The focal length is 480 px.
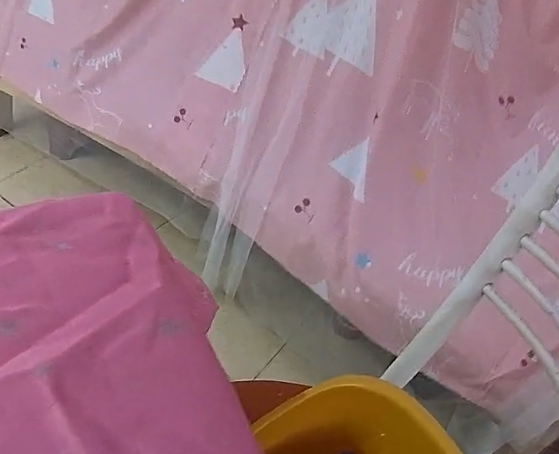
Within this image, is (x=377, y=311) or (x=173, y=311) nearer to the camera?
(x=173, y=311)

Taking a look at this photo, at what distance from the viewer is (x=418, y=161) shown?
92.9 centimetres

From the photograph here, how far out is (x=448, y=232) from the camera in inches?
37.59

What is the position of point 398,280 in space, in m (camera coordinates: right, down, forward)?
(0.250, 0.101, 0.974)

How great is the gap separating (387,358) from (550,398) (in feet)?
1.699

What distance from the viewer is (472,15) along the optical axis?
32.76 inches

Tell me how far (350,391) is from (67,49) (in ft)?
3.854

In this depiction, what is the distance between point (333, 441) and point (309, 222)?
2.089ft

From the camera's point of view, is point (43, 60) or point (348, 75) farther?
point (43, 60)

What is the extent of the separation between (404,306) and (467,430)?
497mm

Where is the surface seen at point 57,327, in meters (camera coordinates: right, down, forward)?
(-0.102, 0.044, 0.199)

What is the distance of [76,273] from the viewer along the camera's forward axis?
0.226 m

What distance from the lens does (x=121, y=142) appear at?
3.878 ft

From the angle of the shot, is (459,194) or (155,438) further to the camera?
(459,194)

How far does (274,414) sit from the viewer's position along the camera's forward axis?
32.6 cm

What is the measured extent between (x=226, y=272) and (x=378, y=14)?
0.706m

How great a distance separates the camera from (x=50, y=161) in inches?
57.75

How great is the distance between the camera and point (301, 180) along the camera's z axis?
3.312 ft

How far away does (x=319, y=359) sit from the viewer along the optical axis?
1195 mm

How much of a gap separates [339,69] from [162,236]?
0.694 meters

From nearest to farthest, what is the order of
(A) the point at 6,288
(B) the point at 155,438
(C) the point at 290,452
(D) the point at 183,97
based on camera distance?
(B) the point at 155,438 < (A) the point at 6,288 < (C) the point at 290,452 < (D) the point at 183,97

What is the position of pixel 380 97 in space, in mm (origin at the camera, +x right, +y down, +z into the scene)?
(204, -260, 906)

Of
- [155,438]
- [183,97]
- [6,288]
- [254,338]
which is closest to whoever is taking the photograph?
[155,438]
